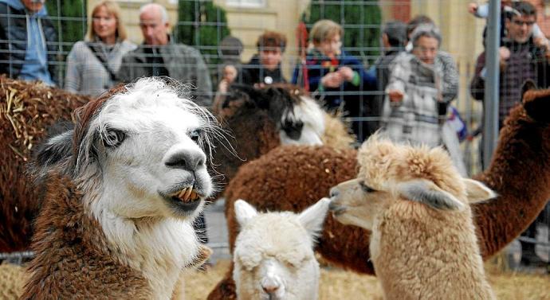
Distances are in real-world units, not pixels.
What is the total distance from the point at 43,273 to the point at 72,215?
222 mm

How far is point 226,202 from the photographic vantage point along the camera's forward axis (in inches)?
209

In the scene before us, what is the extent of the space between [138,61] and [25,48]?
37.9 inches

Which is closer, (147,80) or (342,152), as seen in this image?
(147,80)

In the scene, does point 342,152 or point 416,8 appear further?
point 416,8

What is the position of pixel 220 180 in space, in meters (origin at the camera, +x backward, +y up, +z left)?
(-6.12, -0.23, 0.41)

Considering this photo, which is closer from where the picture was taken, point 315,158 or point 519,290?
point 315,158

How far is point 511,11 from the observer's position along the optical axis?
23.9ft

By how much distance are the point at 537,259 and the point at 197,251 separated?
4.83m

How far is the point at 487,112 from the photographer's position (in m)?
6.86

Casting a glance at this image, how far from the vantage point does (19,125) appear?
4484mm

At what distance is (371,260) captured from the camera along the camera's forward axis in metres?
4.53

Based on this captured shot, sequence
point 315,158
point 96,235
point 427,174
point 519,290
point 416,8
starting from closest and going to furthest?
point 96,235 < point 427,174 < point 315,158 < point 519,290 < point 416,8

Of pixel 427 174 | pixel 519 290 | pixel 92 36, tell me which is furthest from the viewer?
pixel 92 36

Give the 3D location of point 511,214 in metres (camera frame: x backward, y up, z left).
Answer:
(-5.06, -0.40, -1.48)

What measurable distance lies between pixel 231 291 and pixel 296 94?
8.09 feet

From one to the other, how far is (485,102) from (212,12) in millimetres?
5057

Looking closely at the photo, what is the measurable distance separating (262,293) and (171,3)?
26.2ft

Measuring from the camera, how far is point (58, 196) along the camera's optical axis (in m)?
2.88

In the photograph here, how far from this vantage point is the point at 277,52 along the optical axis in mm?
7762

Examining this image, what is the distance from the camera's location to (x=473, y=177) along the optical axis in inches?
215

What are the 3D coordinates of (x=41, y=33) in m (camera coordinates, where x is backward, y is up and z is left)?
(-6.62, 0.96, 1.92)

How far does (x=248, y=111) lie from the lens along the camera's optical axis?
686 centimetres
